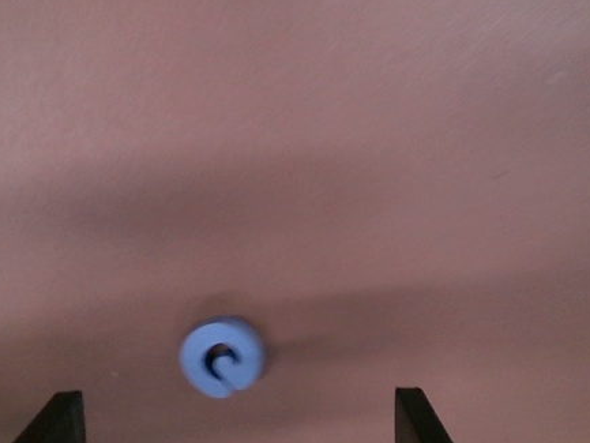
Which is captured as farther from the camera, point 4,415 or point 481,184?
point 4,415

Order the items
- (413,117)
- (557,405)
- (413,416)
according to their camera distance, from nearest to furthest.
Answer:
1. (413,416)
2. (413,117)
3. (557,405)

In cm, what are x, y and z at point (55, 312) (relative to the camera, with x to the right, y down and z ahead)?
(-10.2, 3.9, 22.0)

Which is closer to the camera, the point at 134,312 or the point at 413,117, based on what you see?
the point at 413,117

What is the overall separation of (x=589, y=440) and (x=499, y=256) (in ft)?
0.283

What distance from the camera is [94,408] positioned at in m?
0.229

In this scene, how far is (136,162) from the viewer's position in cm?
20.3

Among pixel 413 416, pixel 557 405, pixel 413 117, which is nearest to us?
pixel 413 416

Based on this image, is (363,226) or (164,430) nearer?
(363,226)

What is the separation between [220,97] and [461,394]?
5.96 inches

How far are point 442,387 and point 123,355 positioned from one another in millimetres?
133

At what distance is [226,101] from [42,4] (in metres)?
0.079

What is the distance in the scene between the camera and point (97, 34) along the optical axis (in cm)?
19.3

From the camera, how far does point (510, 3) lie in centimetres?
18.3

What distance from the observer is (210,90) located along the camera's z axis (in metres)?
0.195

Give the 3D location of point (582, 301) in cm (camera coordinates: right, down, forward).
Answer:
(10.9, 3.0, 20.4)

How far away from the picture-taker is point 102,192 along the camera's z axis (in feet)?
0.678

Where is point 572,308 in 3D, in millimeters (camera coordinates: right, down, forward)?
(106, 33, 205)

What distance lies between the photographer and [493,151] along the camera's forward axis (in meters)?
0.194

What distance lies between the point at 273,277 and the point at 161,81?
0.286 feet

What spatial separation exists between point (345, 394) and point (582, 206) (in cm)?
11.7

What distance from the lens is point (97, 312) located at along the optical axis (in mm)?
219

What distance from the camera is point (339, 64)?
0.191 m
